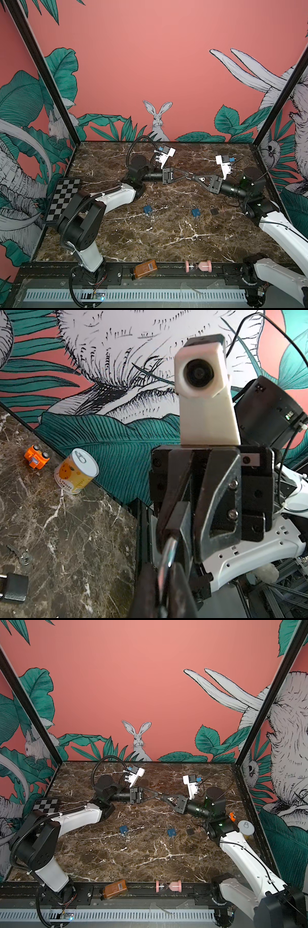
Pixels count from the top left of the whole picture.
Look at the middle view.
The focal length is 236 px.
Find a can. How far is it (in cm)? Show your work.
Position in the image: (76, 470)
Edge pixels: (64, 460), (88, 483)
Size in pixels = sqrt((88 - 64)^2 + (483 - 460)^2) = 33 px
Physical size: about 7.1 cm
Depth = focal length * physical size / size in pixels = 236 * 7.1 / 33 = 50.8 cm
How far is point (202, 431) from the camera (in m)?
0.20
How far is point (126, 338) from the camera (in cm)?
57.5
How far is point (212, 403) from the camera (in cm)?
18.4
